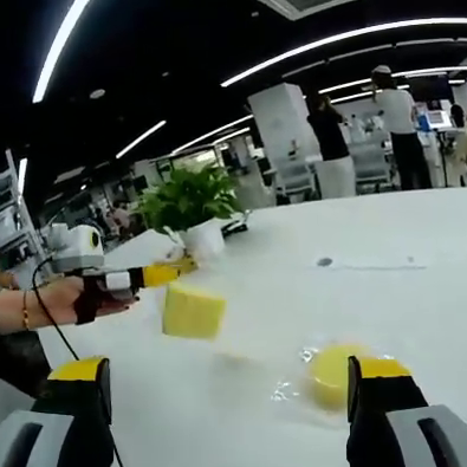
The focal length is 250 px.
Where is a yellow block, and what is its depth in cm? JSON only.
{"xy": [194, 311], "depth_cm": 32.6}
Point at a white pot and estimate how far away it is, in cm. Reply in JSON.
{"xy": [205, 240], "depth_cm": 85.1}
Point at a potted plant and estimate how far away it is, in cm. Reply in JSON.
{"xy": [183, 205], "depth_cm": 73.5}
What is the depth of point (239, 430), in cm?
25.4
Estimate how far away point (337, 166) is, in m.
2.351
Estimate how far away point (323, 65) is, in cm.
419.6
